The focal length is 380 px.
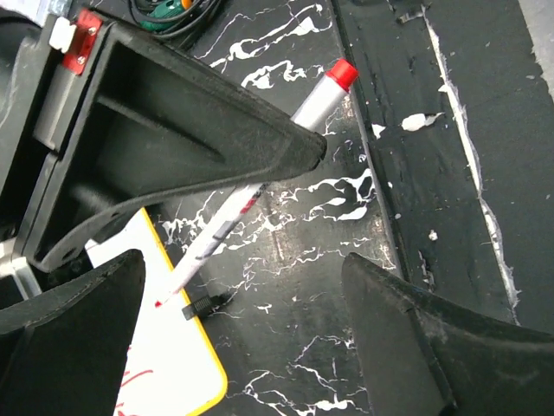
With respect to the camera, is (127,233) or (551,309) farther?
(127,233)

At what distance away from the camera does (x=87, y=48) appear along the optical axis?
0.384 feet

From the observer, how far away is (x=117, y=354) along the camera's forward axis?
108mm

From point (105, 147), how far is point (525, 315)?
0.286 metres

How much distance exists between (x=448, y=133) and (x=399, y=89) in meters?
0.053

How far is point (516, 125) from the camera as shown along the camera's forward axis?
0.888ft

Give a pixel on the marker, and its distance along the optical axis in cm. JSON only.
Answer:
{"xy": [251, 195], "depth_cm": 14.8}

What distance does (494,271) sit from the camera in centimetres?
27.7

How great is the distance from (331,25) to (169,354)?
13.46 inches

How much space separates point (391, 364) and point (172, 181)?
9.7cm

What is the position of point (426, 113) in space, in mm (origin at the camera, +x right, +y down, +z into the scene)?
(115, -73, 300)

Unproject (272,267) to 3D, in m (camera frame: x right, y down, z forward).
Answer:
(-0.005, 0.058, 0.365)

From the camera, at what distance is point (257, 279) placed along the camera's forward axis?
1.223 ft

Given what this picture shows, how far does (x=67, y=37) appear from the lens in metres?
0.113

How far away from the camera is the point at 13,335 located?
0.062 m

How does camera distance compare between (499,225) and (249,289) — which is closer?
(499,225)

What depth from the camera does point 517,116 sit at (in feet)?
0.887

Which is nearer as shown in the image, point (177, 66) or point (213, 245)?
point (177, 66)
